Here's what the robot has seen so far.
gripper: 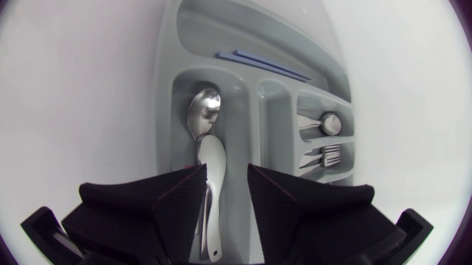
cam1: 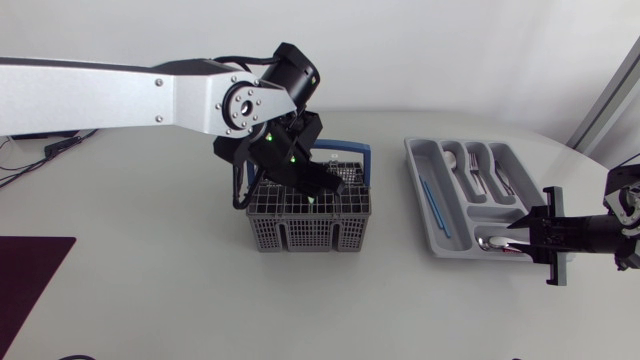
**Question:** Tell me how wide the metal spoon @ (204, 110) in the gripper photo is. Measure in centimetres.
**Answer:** 2.4 cm

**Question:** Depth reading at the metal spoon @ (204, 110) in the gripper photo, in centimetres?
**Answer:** 13.0 cm

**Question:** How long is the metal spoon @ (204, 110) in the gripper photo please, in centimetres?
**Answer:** 4.0 cm

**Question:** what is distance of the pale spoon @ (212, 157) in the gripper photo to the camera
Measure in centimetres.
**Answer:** 13.3 cm

